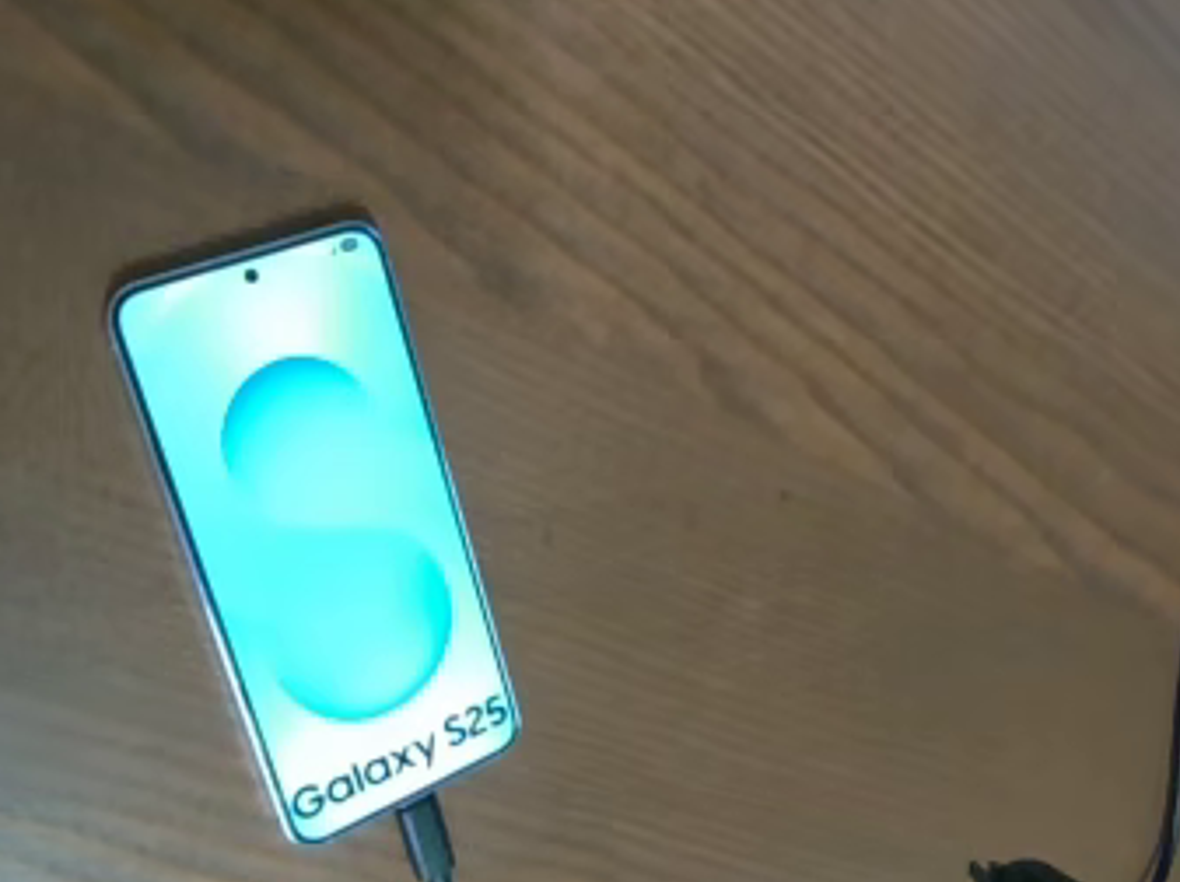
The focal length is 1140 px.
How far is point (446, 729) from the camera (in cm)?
30.0
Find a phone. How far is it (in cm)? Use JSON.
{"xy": [260, 330], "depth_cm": 26.7}
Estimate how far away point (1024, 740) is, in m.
0.434
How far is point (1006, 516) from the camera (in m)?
0.416
